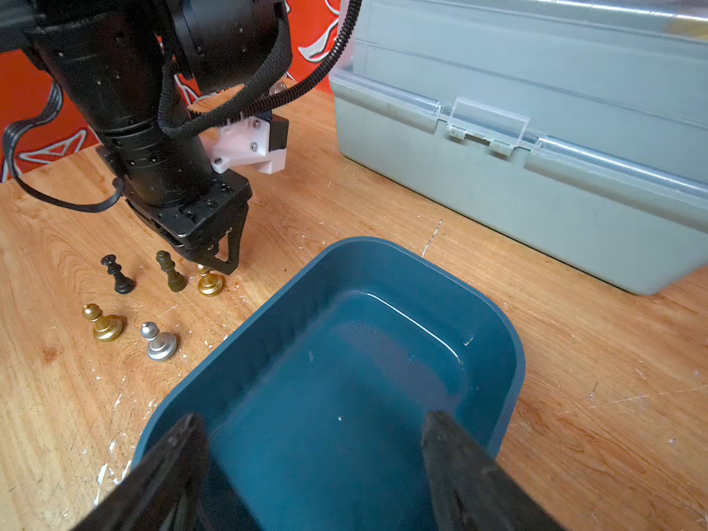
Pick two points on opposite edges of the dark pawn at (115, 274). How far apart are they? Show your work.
True size ≈ 4.3 cm
Edges: (103, 258), (129, 292)
Size in the image = sqrt((129 - 103)^2 + (292 - 258)^2) = 43 px
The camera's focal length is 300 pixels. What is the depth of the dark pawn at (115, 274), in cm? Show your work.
Depth = focal length * true size / size in the image = 300 * 4.3 / 43 = 30.0 cm
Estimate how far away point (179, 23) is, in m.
0.152
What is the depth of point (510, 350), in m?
0.205
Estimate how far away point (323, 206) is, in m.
0.405
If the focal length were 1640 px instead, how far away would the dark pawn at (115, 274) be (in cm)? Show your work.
Depth = focal length * true size / size in the image = 1640 * 4.3 / 43 = 164.0 cm
